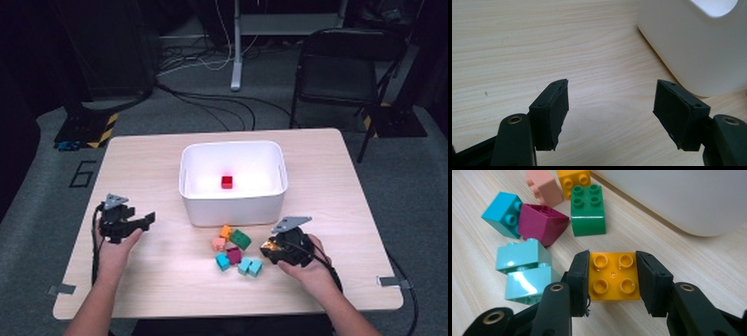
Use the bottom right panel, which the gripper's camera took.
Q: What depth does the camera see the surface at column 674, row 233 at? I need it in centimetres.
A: 14.6 cm.
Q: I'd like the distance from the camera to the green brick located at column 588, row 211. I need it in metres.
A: 0.139 m or so.
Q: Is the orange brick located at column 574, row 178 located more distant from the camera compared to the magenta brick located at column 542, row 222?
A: Yes
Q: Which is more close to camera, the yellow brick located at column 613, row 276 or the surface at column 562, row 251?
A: It's the yellow brick located at column 613, row 276.
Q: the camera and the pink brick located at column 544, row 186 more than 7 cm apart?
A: Yes
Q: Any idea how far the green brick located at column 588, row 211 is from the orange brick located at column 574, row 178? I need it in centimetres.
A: About 4.1 cm.
